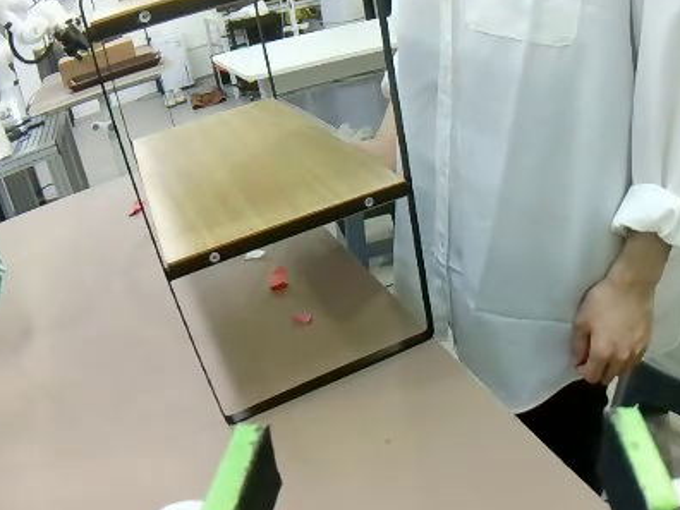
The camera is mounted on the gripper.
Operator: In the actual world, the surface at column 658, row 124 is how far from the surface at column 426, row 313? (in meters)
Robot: 0.281
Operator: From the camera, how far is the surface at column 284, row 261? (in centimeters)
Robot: 76.4
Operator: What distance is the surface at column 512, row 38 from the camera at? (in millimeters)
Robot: 502
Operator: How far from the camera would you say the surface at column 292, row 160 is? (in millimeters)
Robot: 598
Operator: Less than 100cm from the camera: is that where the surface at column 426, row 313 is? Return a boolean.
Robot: true
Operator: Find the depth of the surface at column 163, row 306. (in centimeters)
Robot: 72.2
